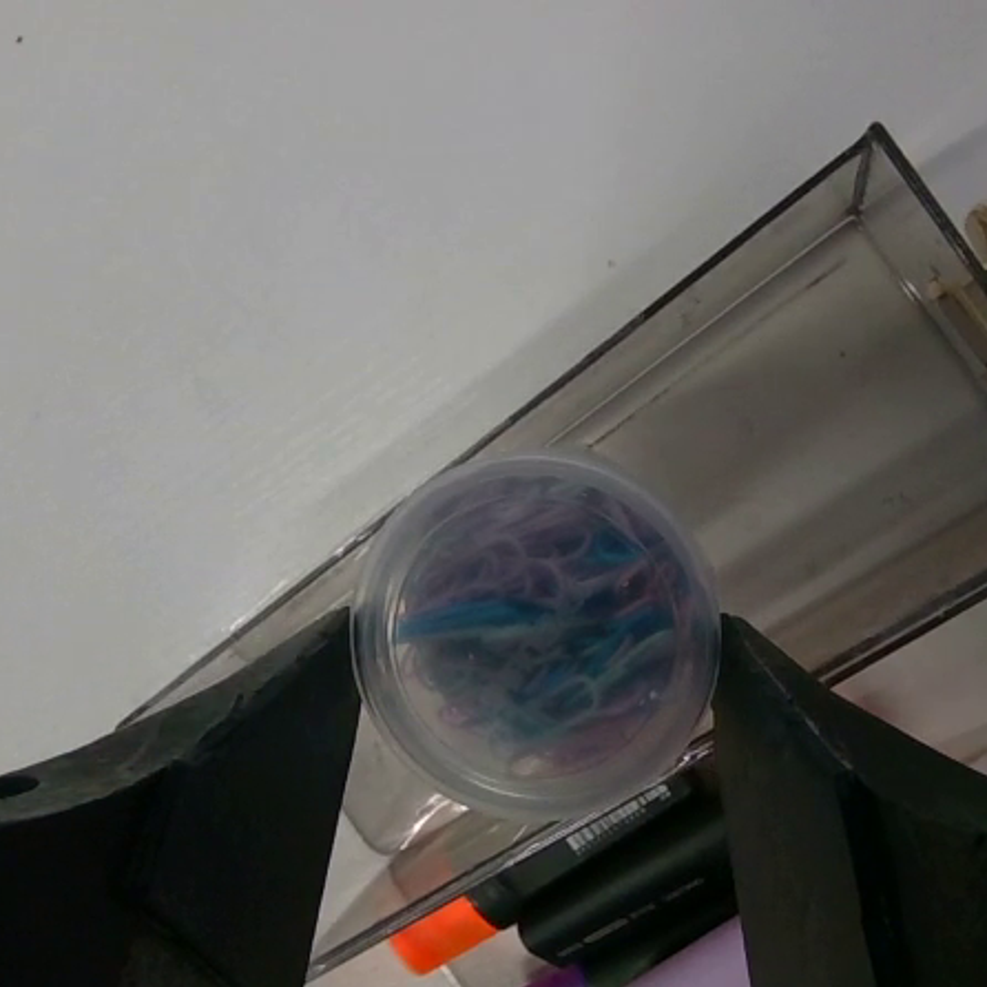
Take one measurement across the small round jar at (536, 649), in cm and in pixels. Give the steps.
Actual size ≈ 6.1 cm
Edge pixels: (536, 454), (536, 819)
Size in pixels = 819 - 454 = 365 px
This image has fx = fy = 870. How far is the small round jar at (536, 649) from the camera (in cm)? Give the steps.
Depth = focal length * actual size / size in pixels = 870 * 6.1 / 365 = 14.5 cm
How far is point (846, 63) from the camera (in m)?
0.204
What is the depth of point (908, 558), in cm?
21.6
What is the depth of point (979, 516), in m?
0.209
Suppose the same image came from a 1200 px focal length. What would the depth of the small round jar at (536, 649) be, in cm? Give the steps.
Depth = focal length * actual size / size in pixels = 1200 * 6.1 / 365 = 20.1 cm
